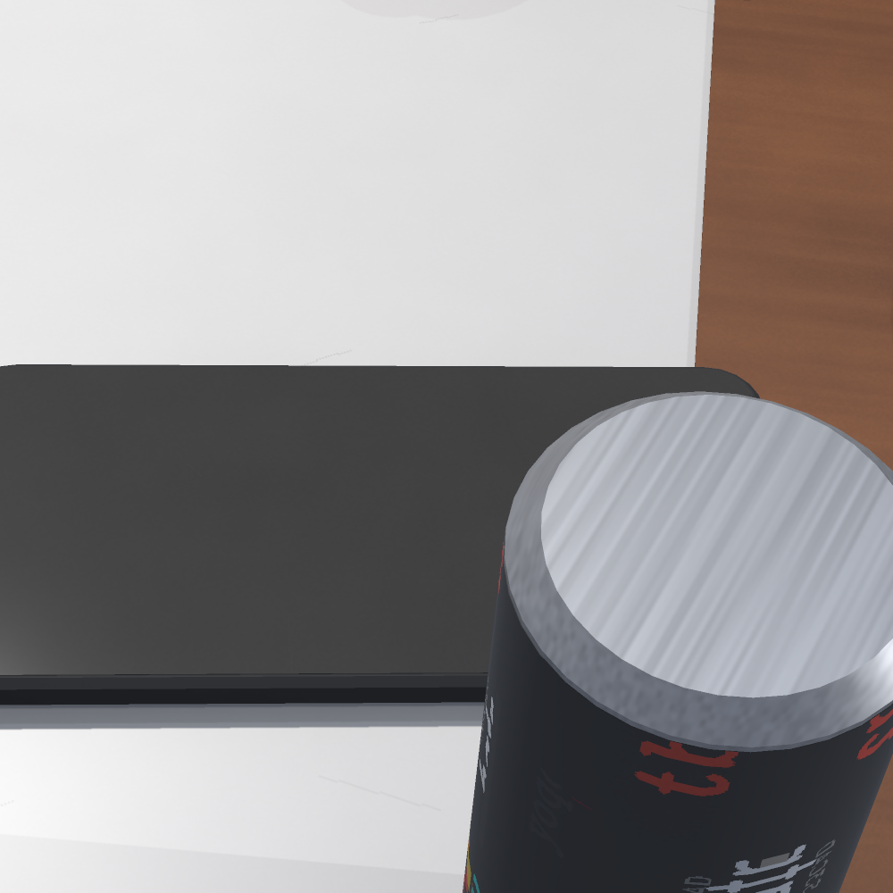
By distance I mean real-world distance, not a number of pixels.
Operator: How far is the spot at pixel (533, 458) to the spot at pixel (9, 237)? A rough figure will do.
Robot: Approximately 5 inches.
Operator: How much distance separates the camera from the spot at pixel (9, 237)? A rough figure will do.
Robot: About 19 inches.
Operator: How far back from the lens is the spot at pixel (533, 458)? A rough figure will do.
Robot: Looks like 17 inches.
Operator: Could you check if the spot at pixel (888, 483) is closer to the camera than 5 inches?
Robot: no
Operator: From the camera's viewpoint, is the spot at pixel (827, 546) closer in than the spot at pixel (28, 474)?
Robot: yes
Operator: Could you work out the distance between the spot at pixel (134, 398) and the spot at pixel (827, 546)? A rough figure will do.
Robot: It's about 8 inches.
